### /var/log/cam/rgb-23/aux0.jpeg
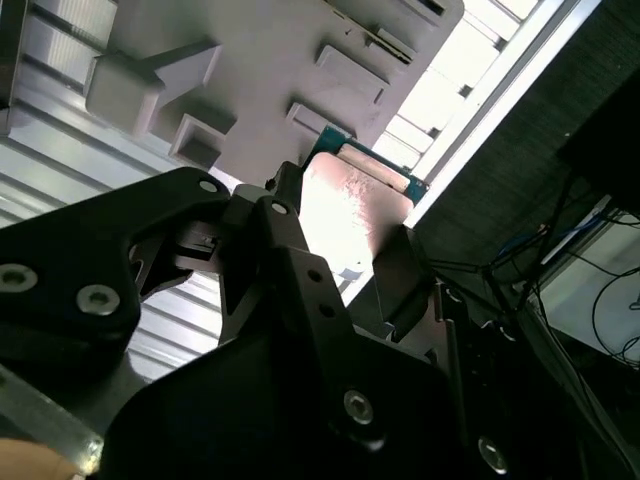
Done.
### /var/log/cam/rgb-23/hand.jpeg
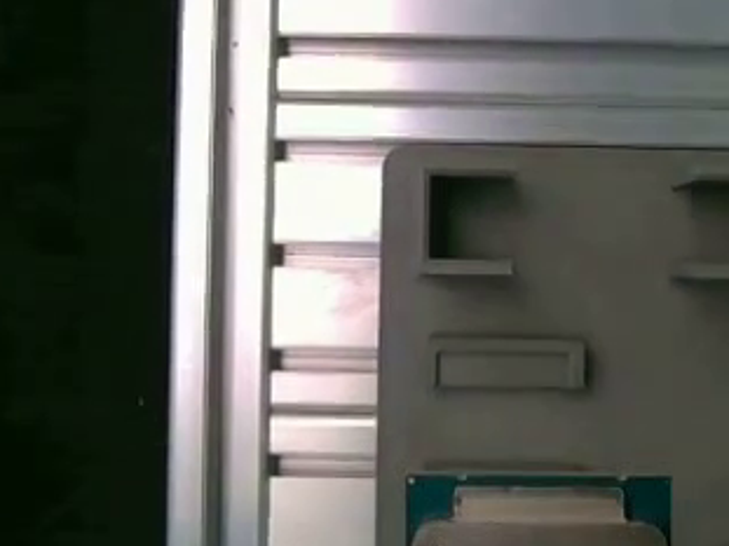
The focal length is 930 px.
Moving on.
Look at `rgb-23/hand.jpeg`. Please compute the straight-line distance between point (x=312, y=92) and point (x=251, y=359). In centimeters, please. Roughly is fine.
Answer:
10 centimeters
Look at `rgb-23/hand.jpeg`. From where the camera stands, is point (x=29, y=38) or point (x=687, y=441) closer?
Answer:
Point (x=687, y=441)
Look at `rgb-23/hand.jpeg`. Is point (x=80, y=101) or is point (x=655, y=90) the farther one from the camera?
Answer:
Point (x=80, y=101)
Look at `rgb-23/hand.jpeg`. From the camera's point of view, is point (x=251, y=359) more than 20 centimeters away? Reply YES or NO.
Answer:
YES
